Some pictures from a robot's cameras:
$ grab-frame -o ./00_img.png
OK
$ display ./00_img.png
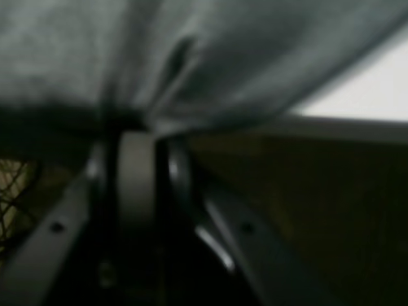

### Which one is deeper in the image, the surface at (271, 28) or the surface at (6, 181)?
The surface at (6, 181) lies farther out.

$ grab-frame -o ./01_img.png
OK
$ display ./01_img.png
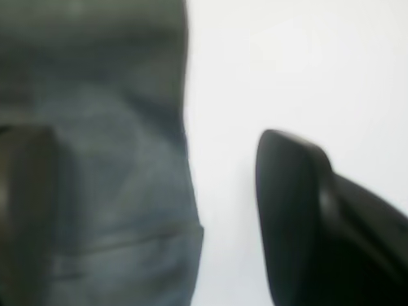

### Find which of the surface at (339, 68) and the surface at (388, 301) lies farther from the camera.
The surface at (339, 68) lies farther out.

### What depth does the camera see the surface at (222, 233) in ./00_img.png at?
I'd say 7.9 centimetres.

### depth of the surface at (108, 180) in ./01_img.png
Roughly 14.2 centimetres from the viewpoint.

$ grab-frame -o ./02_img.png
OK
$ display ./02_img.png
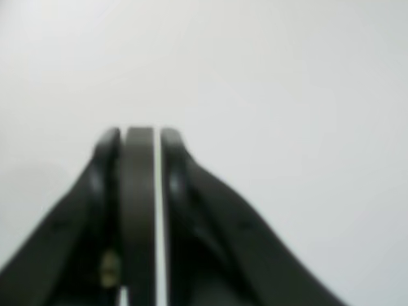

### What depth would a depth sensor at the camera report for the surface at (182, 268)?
The camera is 9.4 centimetres from the surface at (182, 268).

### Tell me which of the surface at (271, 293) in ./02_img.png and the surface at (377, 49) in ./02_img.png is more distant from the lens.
That would be the surface at (377, 49) in ./02_img.png.

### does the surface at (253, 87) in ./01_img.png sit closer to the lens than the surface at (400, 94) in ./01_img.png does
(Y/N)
Y

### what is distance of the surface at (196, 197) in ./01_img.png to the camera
That's 16.2 centimetres.

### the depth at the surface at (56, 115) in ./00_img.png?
10.0 centimetres, roughly.

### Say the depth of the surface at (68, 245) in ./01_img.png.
Looks like 14.3 centimetres.

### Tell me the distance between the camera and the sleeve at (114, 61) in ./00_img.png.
Close to 10.1 centimetres.

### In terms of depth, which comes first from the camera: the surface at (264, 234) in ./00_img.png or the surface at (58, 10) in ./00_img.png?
The surface at (264, 234) in ./00_img.png is the nearer one.

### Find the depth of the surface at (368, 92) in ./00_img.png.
Approximately 10.0 centimetres.

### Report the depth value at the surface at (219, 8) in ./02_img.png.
Around 17.8 centimetres.

